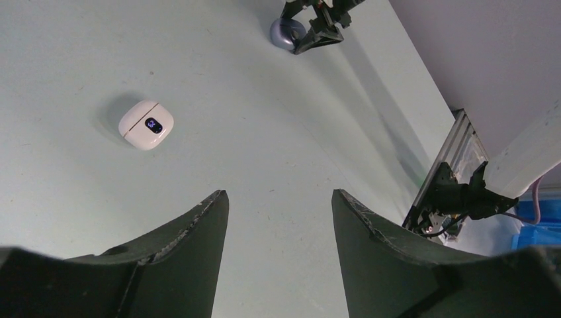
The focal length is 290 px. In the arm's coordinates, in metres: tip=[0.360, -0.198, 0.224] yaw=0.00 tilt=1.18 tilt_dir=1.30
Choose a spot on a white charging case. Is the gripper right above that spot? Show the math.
White charging case: at (147, 122)
Where the gripper would land: (181, 213)
Gap right in the image ≈ -0.048 m
Gap up in the image ≈ 0.094 m
Image right, in the arm's axes = (cos(yaw), sin(yaw)) = (cos(0.00), sin(0.00)) = (1.000, 0.000)
Image up, in the arm's axes = (-sin(yaw), cos(yaw)) = (0.000, 1.000)
Move = gap right × image right + gap up × image up = -0.048 × (1.000, 0.000) + 0.094 × (0.000, 1.000) = (-0.048, 0.094) m
Target = tip + move = (0.360, -0.198) + (-0.048, 0.094) = (0.312, -0.104) m
Distance to move = √((-0.048)² + 0.094²) = 0.106 m
Lined up (within 0.02 m)? 0.106 ≥ 0.02, so no
